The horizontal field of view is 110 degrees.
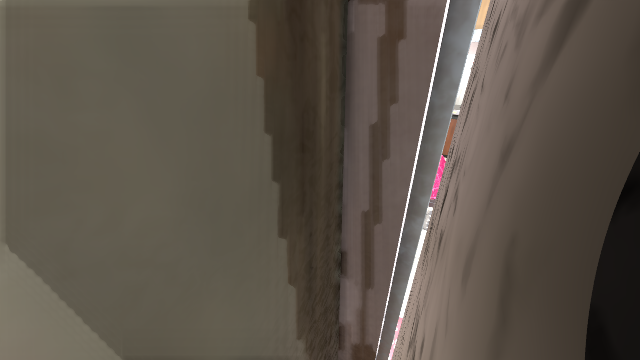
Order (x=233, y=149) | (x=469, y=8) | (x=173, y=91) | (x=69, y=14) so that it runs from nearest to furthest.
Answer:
(x=69, y=14)
(x=173, y=91)
(x=233, y=149)
(x=469, y=8)

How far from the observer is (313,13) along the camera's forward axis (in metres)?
0.298

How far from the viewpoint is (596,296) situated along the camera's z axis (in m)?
0.061

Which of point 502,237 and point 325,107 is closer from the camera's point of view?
point 502,237

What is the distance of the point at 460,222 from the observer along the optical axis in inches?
2.47

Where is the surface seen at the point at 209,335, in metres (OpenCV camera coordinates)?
(-0.124, 0.174, 0.253)

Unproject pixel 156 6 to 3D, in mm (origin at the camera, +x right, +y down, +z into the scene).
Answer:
(-106, -112, 146)

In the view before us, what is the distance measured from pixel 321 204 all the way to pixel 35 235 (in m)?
0.373

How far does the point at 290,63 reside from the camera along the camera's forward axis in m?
0.278

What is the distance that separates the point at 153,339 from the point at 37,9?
23.4 centimetres

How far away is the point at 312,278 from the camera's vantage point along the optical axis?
1.651 feet

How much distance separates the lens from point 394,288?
0.718 m

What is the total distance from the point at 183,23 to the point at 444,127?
446 mm

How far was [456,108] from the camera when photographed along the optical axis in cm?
342.6

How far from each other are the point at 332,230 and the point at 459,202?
19.44 inches

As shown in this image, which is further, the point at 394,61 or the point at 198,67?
the point at 394,61

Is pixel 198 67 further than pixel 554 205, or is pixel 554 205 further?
pixel 198 67

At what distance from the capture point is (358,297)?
728mm

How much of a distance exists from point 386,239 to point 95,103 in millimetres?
561

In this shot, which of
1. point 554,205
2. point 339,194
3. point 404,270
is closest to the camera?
point 554,205

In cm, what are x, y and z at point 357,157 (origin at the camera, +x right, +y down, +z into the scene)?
(8.3, -5.0, 49.9)

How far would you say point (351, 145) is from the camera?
0.493 meters

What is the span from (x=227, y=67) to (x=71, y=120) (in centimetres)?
11.6
